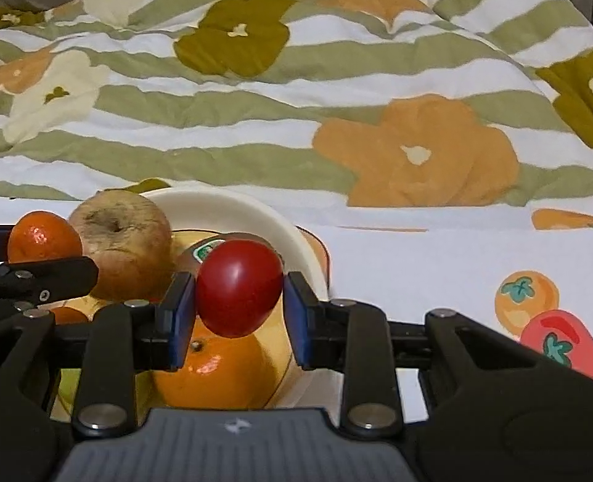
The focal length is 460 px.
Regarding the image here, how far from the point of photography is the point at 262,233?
0.294 metres

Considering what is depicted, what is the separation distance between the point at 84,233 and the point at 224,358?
4.42 inches

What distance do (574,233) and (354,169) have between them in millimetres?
346

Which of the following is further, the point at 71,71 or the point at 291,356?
the point at 71,71

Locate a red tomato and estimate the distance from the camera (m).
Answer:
[241,288], 0.143 m

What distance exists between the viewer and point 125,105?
2.481 feet

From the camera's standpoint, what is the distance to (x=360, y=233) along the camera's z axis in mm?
319

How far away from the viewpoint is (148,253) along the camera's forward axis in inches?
10.10

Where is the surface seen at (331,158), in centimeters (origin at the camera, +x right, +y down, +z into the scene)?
(4.9, -11.1, 61.5)

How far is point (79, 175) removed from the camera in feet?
2.239

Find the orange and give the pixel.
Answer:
(216, 371)

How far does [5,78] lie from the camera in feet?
2.913

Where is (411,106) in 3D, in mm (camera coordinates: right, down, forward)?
(177, -196, 658)

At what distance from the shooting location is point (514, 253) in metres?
0.291

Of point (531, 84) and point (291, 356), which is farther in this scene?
point (531, 84)

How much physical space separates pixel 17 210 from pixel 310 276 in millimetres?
299

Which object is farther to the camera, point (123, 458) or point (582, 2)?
point (582, 2)

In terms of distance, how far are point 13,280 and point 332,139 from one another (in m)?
0.541

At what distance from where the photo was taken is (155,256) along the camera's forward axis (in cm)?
26.0
